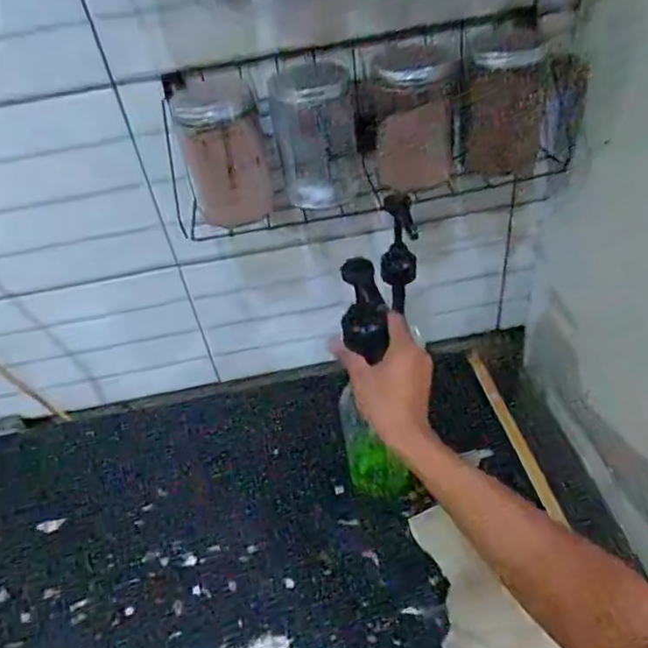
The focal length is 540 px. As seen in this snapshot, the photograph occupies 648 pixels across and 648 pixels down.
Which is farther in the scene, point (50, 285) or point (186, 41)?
point (50, 285)

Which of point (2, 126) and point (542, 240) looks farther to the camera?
point (542, 240)

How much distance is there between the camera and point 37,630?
645mm

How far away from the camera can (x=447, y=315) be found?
3.185 feet

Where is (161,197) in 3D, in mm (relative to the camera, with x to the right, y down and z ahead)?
(-217, -170, 728)

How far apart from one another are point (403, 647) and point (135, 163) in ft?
2.166

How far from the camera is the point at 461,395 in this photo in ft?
2.945

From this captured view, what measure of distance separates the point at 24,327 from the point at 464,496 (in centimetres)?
69.7

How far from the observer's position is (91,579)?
2.256 feet

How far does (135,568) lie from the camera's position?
0.697 meters

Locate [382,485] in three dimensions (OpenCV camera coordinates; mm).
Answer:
(76, 209, 705)

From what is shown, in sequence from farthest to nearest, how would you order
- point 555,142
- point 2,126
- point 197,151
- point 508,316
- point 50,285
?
1. point 508,316
2. point 50,285
3. point 555,142
4. point 2,126
5. point 197,151

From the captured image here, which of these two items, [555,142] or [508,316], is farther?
[508,316]

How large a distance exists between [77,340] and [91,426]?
15.4 centimetres

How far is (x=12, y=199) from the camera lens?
0.717m

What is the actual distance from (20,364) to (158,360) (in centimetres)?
20.9

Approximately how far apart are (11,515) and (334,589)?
465 mm

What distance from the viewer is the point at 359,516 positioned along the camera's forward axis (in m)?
0.698

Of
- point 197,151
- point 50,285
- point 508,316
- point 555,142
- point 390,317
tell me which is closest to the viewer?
point 390,317

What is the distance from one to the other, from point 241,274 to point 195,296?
7.8 cm

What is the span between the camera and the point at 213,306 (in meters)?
0.858

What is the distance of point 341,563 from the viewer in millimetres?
671

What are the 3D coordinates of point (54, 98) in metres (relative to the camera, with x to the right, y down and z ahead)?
(-0.316, -0.265, 0.638)
